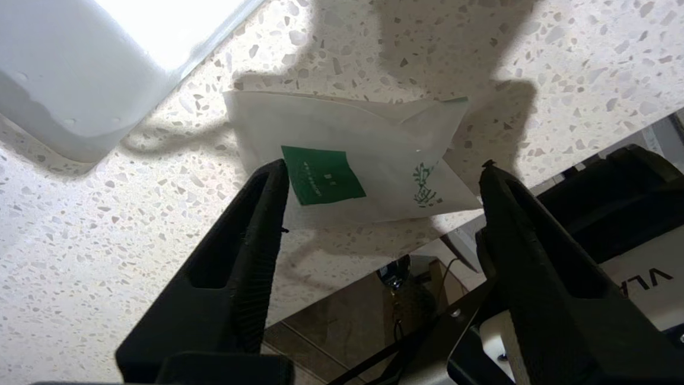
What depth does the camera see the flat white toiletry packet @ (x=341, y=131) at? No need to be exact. 14 centimetres from the camera.
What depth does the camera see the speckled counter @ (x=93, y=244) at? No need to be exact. 20 centimetres from the camera.
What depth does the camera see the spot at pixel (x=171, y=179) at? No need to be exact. 18 centimetres from the camera.
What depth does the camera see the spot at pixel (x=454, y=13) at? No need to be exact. 13 centimetres from the camera.
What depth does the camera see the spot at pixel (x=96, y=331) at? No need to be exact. 25 centimetres from the camera.
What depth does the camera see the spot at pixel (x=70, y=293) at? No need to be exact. 23 centimetres from the camera.
